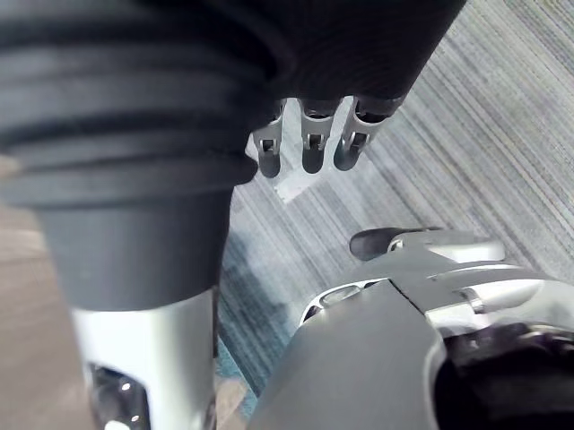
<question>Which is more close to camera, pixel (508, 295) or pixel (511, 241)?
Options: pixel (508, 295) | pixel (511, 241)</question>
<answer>pixel (508, 295)</answer>
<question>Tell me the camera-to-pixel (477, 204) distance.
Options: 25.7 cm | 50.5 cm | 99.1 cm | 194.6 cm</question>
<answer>50.5 cm</answer>
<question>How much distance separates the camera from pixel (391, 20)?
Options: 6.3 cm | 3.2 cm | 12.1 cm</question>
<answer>6.3 cm</answer>
